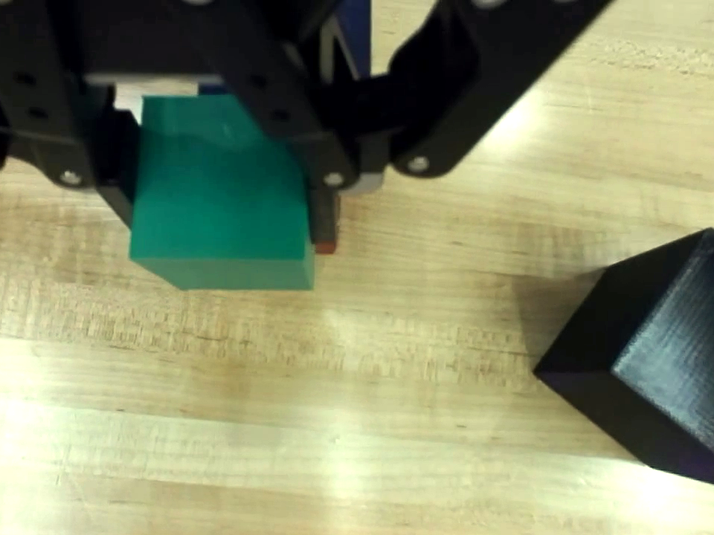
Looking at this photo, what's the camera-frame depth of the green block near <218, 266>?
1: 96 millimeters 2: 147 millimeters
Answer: 2
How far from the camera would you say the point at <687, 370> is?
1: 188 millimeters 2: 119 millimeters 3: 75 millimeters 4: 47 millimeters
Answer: 1
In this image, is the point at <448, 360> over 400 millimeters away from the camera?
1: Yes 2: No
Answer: 2
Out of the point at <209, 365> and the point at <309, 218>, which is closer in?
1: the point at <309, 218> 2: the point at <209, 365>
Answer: 1
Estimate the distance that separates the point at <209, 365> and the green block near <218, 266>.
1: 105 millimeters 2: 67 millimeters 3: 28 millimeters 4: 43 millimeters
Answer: 1
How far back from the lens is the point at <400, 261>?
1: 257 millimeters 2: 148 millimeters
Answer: 1
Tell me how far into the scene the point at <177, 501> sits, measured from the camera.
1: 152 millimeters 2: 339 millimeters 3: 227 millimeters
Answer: 3
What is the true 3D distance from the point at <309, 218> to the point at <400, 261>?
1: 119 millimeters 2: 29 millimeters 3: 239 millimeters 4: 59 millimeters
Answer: 1
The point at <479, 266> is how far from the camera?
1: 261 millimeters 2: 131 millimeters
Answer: 1
